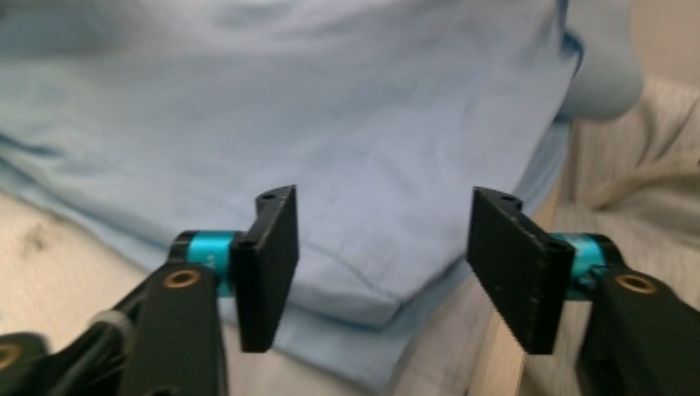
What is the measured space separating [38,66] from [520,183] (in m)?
0.268

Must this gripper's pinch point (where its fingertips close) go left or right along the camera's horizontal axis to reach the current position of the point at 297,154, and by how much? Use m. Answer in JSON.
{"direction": "left", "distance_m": 0.035}

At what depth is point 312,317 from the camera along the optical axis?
118mm

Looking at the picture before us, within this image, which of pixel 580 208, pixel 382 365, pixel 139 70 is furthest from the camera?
pixel 580 208

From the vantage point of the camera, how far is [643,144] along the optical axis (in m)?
0.275

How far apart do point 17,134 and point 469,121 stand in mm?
213

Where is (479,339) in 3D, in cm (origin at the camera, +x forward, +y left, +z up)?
(11.5, -4.2, -4.6)

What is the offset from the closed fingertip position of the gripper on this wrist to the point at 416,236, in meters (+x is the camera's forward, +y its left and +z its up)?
(0.022, -0.015, -0.007)

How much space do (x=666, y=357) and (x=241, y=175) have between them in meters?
0.149

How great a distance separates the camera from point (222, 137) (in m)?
0.182

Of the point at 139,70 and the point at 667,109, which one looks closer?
the point at 139,70

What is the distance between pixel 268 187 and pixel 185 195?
0.035 metres

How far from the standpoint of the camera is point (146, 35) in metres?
0.261

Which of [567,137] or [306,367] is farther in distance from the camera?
[567,137]

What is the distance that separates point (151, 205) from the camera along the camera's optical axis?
5.91 inches

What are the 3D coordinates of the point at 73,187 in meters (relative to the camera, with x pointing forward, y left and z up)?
(0.151, 0.118, 0.005)

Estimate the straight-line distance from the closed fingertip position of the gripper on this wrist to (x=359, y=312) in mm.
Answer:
31

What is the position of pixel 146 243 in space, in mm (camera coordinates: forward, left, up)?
(139, 79, -18)

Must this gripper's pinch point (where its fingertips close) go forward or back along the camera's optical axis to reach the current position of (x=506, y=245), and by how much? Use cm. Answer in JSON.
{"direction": "back", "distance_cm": 3.1}

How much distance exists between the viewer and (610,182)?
0.272 meters

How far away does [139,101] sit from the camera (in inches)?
7.98

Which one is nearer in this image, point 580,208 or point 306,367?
point 306,367

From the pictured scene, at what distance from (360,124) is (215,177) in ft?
0.249

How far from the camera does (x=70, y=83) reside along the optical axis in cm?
20.1

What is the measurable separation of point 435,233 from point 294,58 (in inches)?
6.32

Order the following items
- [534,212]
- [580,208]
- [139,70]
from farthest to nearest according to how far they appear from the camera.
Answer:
1. [580,208]
2. [139,70]
3. [534,212]

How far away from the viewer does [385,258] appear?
0.129 meters
